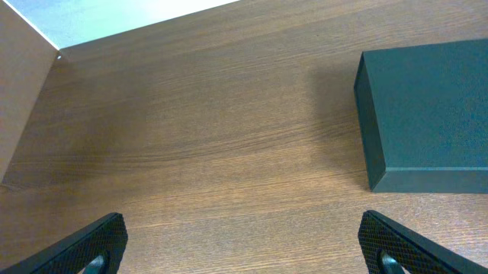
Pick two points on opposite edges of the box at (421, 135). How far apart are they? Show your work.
Real size ≈ 19.5 cm
Opposite edges: (421, 46), (421, 192)
Apparent size = 192 - 46 = 146 px
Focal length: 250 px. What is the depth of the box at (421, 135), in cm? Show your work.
Distance from the camera = focal length * real size / apparent size = 250 * 19.5 / 146 = 33.4 cm
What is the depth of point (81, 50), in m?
0.668
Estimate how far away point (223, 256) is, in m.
0.342
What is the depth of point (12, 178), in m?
0.500
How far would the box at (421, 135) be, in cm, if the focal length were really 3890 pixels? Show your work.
Distance from the camera = focal length * real size / apparent size = 3890 * 19.5 / 146 = 519.6 cm
